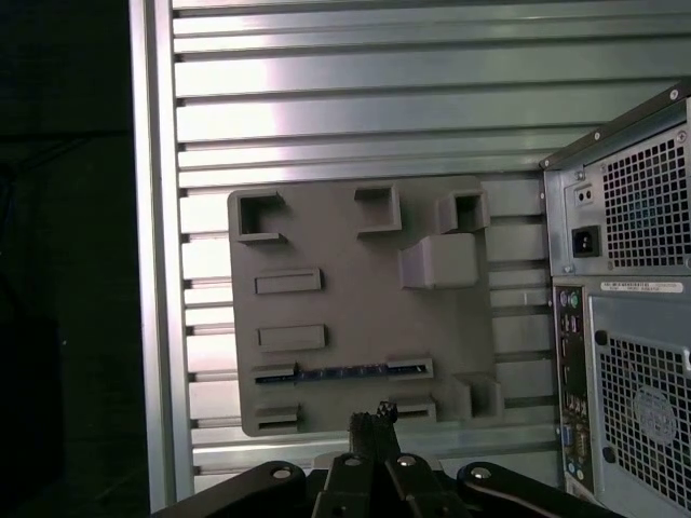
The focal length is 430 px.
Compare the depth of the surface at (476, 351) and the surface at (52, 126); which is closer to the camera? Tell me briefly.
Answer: Closer: the surface at (476, 351)
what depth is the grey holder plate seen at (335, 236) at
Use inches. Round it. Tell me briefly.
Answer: The camera is 14 inches from the grey holder plate seen at (335, 236).
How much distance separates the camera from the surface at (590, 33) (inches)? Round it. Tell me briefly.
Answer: 15 inches, roughly.
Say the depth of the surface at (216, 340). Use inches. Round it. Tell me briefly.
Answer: Its depth is about 14 inches.
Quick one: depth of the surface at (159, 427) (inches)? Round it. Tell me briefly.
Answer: Its depth is about 14 inches.
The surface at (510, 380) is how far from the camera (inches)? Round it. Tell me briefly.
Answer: Somewhere near 15 inches.
